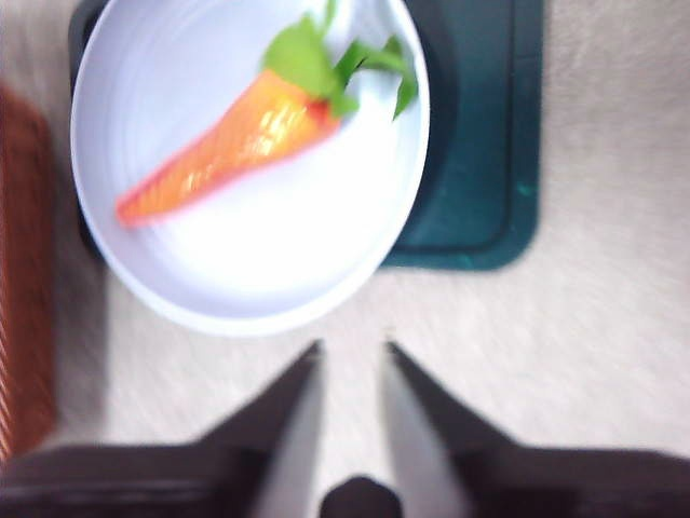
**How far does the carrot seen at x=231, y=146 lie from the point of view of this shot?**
0.222 m

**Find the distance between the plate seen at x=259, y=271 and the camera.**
0.256 m

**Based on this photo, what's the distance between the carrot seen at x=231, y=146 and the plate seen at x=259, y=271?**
0.067 m

